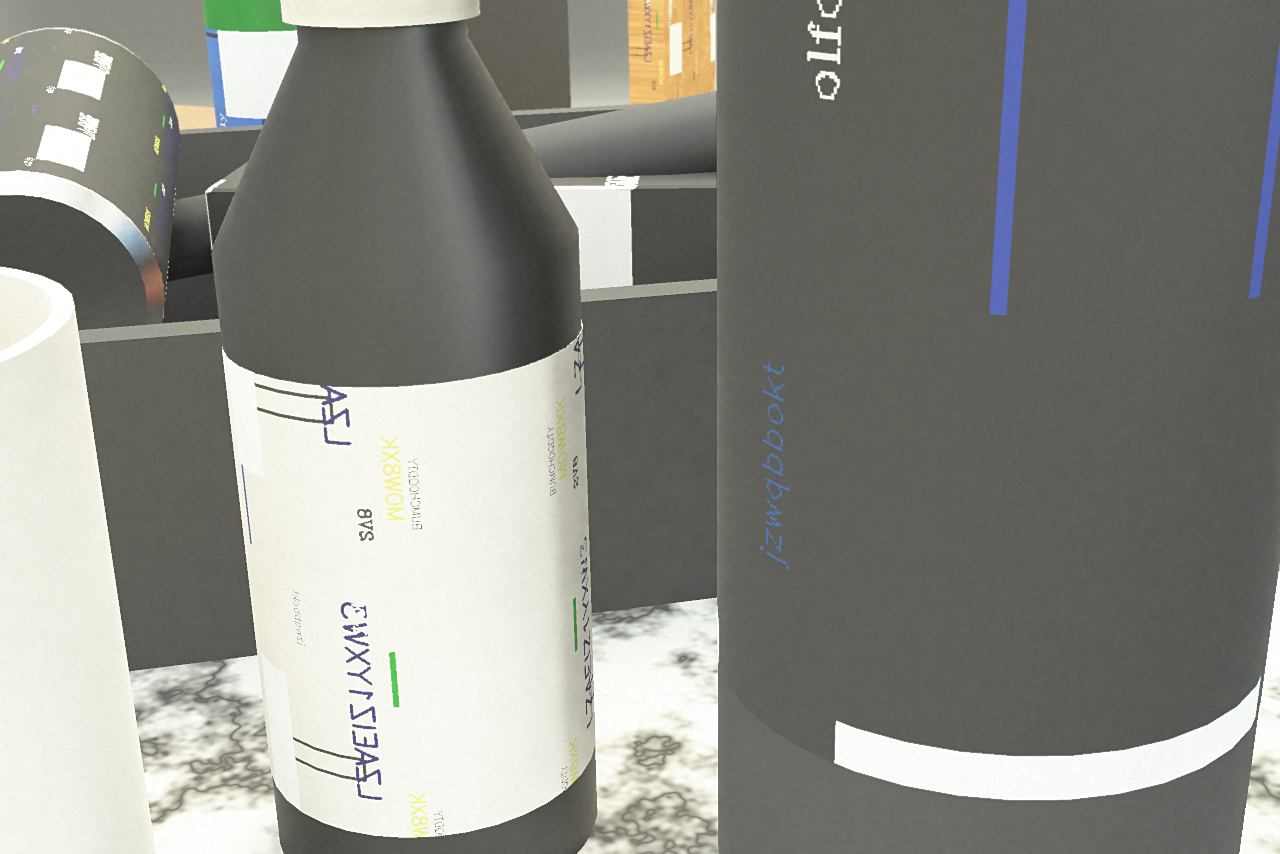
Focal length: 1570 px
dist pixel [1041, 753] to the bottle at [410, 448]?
Roughly 4.0 in.
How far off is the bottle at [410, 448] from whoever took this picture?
Roughly 9.3 in.
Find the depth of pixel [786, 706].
Roughly 9.3 in.
